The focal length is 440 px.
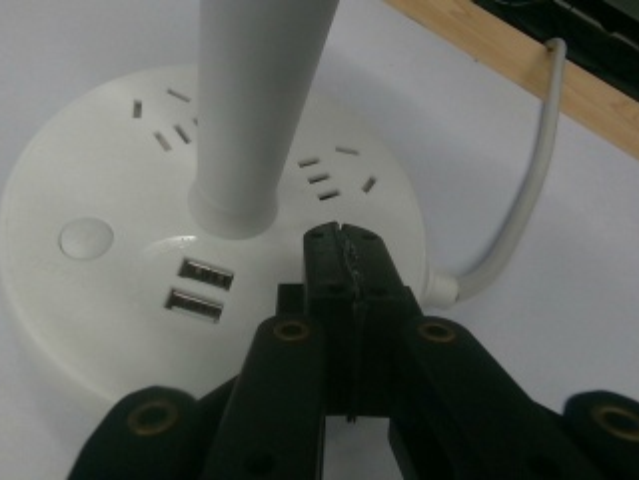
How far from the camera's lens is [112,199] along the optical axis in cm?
10.9

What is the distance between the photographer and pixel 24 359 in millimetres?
111

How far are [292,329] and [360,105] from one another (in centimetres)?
14.8

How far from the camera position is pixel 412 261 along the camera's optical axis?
0.412ft

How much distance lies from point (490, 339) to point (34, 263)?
0.141 meters

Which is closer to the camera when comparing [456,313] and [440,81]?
[456,313]

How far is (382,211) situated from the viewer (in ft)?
0.431

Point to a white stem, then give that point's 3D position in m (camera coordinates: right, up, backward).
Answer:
(256, 111), at (-0.010, 0.021, -0.069)

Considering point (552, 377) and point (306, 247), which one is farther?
point (552, 377)

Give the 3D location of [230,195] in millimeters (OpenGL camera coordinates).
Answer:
(-21, 11, -102)

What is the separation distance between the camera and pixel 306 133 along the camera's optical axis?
13.9 centimetres

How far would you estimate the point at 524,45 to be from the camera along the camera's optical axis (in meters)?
0.305

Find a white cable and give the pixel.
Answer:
(526, 189)

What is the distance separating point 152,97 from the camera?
0.424 ft

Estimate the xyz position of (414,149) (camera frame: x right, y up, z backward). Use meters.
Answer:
(0.041, 0.040, -0.193)

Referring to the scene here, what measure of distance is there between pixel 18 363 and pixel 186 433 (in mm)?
86

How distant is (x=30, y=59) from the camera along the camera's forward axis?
0.161 m

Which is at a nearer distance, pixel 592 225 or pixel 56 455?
pixel 56 455

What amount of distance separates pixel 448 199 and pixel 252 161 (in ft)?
0.394
